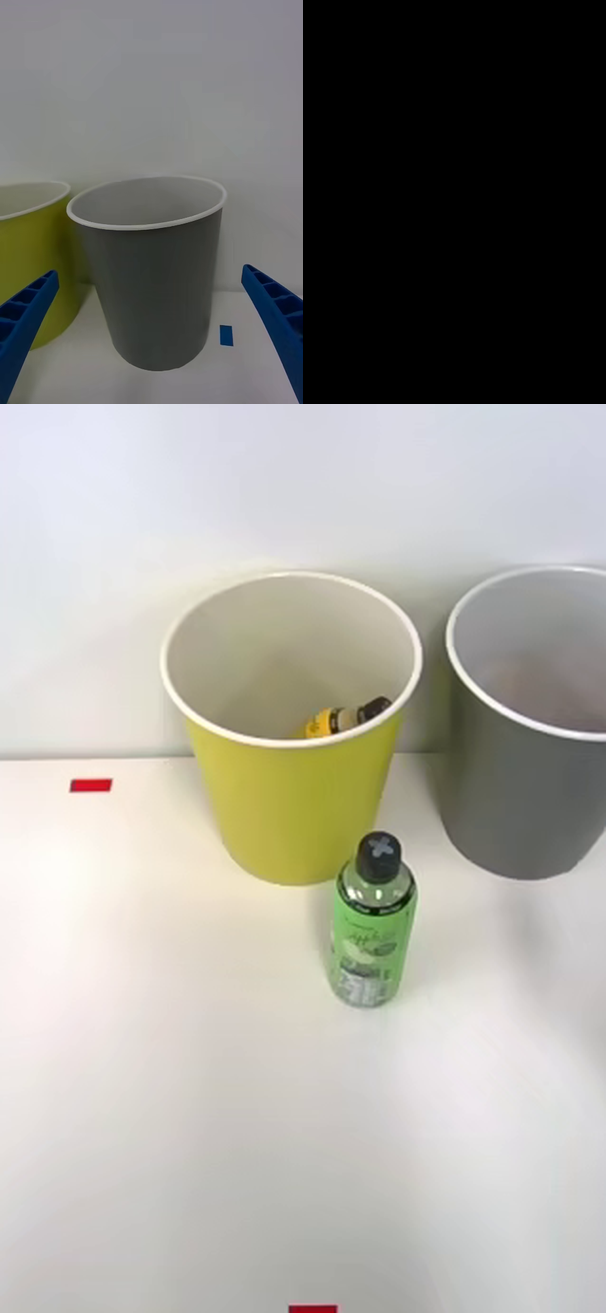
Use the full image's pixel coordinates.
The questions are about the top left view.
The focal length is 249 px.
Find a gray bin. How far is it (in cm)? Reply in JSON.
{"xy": [155, 271], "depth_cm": 26.3}
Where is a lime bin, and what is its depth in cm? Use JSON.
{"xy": [38, 252], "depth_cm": 33.8}
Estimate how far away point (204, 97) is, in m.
0.37
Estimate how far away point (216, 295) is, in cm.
46.5
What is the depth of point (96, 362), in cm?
35.3
